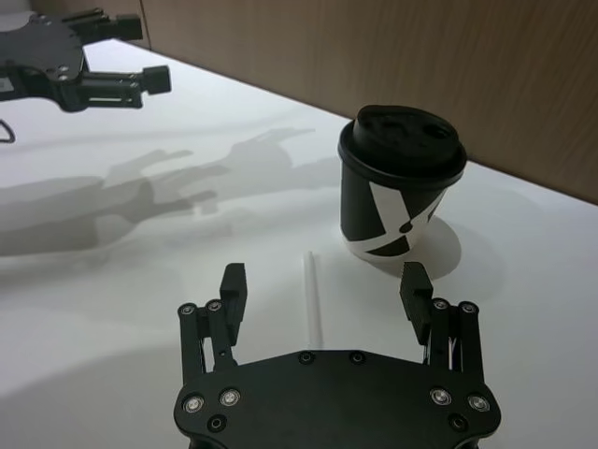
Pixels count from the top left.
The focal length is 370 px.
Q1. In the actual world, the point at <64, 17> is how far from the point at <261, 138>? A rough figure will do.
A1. The distance is about 22 cm.

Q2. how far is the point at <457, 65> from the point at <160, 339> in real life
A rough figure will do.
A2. Looks like 38 cm.

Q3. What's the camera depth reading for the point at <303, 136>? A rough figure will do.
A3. Roughly 45 cm.

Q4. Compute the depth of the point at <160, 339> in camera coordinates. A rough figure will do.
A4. Looks like 25 cm.

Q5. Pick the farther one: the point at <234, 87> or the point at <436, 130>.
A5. I'd go with the point at <234, 87>.

